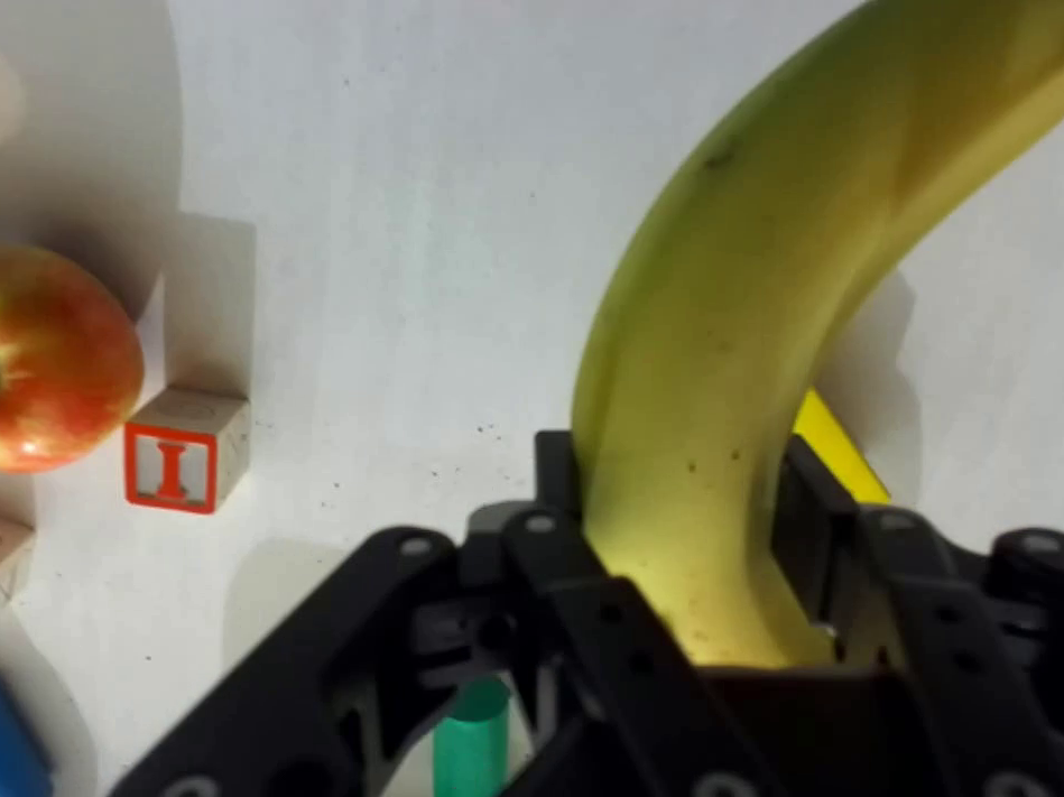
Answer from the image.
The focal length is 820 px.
If a scanner moves across this frame left to right, which of the red-yellow apple at <3, 351> or the banana at <936, 82> gets scanned earlier?
the red-yellow apple
In a y-up frame laid over the photo, is the y component of the offset vector from the banana at <936, 82> toward the small block at <188, 433> negative or positive?
negative
If this photo were printed on thin paper and held up to a light, would the banana at <936, 82> look to the left or right of the red-yellow apple at <3, 351> when seen from the front?
right
If a ripple spread out evenly in all directions from the camera, which object would it pass second, the banana at <936, 82> or the small block at <188, 433>?
the small block
